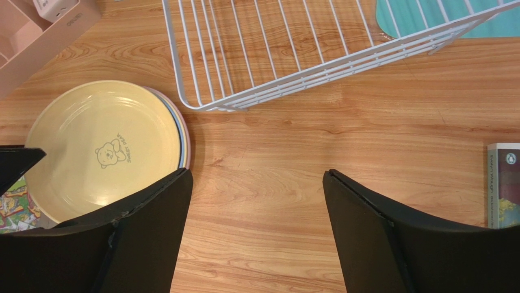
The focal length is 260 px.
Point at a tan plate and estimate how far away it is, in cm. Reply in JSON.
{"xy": [103, 131], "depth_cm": 38.2}
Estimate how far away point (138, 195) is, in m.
0.105
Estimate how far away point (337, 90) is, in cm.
33.2
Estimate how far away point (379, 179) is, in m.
0.309
